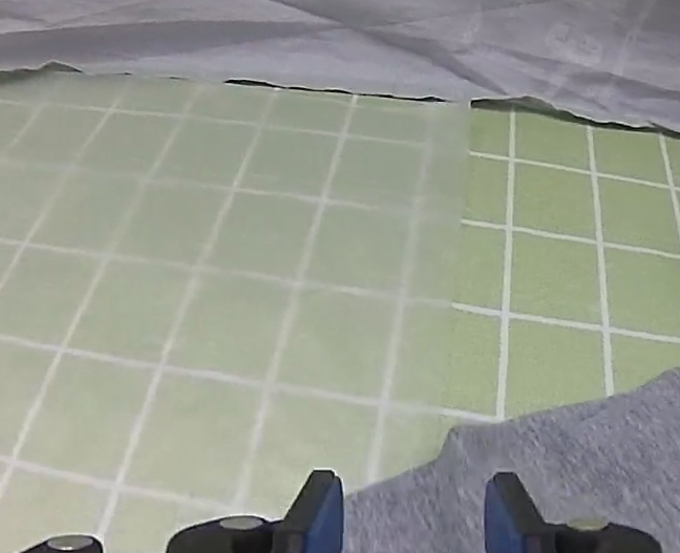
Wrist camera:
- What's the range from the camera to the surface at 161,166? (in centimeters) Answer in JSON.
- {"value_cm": 33.1}
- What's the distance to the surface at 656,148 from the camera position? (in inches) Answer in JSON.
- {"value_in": 13.9}
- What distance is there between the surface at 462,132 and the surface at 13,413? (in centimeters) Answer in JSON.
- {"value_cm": 22.6}
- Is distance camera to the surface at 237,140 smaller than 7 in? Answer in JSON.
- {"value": false}
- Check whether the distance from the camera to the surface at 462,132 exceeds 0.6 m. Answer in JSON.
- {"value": false}
